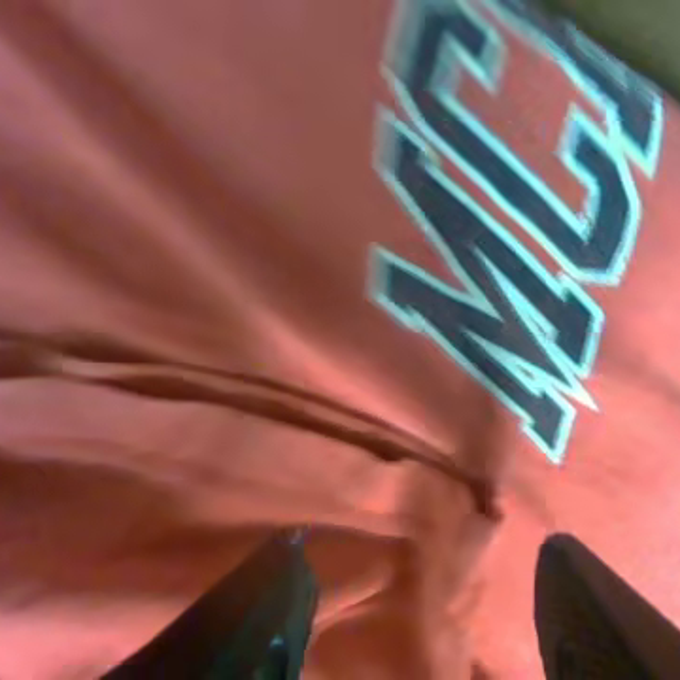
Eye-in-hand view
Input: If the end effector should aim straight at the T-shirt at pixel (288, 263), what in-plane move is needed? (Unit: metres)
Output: Left: 0.024 m and up: 0.038 m.
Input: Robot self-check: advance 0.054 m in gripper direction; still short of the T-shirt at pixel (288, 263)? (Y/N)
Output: N.
